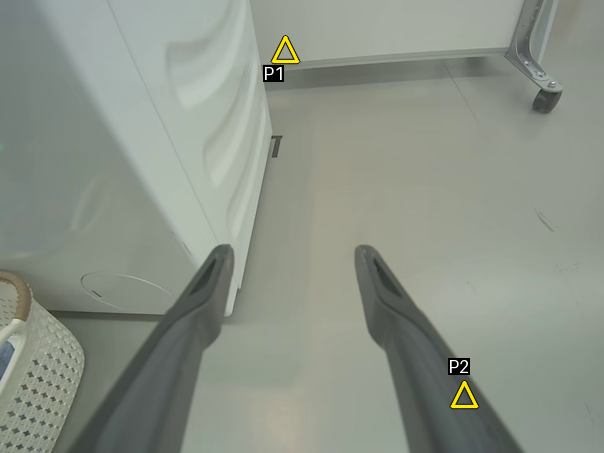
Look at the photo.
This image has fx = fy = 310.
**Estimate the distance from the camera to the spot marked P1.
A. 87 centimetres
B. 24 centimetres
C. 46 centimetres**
A

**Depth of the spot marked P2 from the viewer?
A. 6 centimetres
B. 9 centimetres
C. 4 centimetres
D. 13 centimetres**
A

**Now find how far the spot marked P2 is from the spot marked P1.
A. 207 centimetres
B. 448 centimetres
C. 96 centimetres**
C

